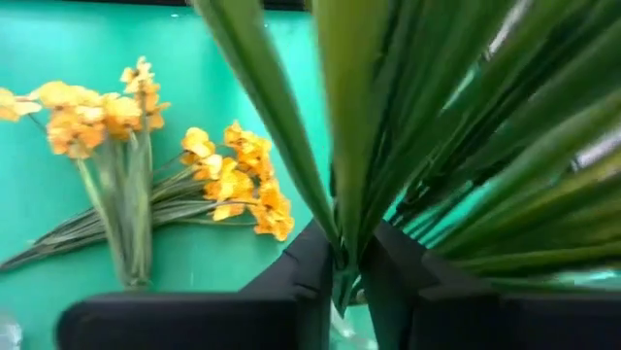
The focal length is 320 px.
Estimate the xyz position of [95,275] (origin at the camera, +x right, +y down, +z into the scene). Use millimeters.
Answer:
(-157, 74, 228)

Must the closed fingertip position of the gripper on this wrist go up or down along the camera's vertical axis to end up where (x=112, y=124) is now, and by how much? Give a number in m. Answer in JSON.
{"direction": "up", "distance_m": 0.057}

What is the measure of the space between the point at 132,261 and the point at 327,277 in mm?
202

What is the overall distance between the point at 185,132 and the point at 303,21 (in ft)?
0.83

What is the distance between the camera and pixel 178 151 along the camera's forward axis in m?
0.30

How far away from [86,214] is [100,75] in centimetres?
17.2

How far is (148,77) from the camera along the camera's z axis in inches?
10.59

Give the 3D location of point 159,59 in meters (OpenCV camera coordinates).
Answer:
(-0.174, -0.132, 0.364)

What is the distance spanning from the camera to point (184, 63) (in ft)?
1.21

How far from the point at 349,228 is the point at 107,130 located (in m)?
0.24

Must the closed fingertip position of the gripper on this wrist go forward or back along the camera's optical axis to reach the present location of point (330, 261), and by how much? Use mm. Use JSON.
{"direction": "back", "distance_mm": 27}

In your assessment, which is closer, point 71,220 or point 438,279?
point 438,279

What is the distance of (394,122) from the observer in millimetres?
80

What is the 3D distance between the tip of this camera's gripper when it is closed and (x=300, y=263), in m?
0.04

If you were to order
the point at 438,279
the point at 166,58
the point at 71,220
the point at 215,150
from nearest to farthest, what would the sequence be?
the point at 438,279 < the point at 71,220 < the point at 215,150 < the point at 166,58

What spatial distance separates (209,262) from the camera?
0.25 meters

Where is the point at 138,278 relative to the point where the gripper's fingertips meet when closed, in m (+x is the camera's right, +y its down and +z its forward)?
(-0.131, 0.055, 0.111)

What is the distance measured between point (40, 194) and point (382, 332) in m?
0.30

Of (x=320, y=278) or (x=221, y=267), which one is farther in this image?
(x=221, y=267)

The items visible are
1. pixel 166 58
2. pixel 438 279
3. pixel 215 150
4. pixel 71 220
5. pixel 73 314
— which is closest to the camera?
pixel 73 314

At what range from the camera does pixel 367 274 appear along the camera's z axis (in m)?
0.09

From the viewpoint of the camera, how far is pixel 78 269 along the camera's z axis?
0.23 m

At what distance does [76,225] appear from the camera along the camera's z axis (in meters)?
0.24

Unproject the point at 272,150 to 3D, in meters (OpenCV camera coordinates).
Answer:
(-0.038, -0.024, 0.319)

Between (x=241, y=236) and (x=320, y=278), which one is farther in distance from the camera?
(x=241, y=236)

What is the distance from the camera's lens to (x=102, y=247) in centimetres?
23.9

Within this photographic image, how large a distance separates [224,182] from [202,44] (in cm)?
22.9
